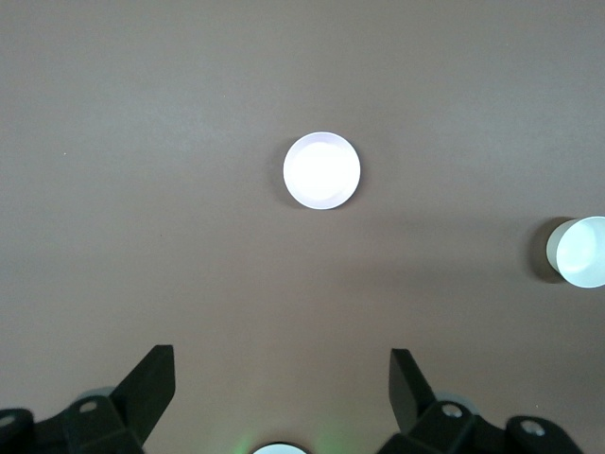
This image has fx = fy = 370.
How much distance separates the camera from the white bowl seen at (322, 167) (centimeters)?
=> 60.4 cm
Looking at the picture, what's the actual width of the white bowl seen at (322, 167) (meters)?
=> 0.122 m
